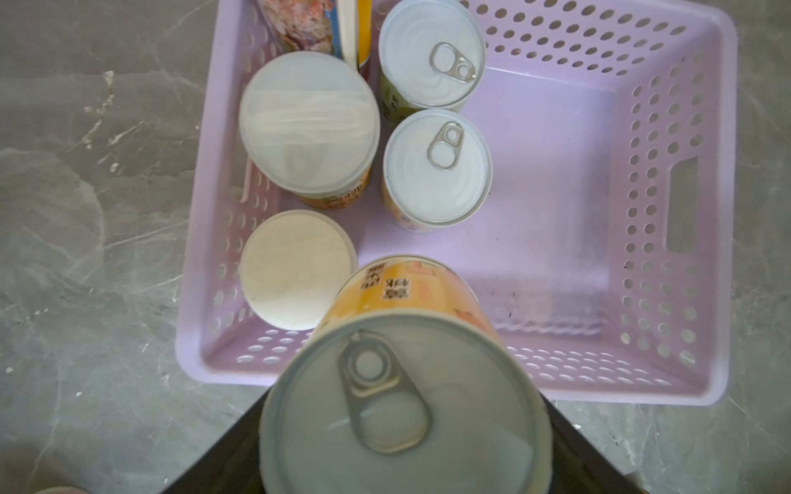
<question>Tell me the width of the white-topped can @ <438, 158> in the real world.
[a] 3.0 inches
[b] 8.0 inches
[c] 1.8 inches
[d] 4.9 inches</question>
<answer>[a]</answer>
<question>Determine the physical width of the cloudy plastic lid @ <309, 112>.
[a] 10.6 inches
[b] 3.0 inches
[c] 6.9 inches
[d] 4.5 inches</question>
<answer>[b]</answer>
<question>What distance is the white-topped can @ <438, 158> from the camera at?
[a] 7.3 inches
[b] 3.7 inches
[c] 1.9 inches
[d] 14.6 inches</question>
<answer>[a]</answer>
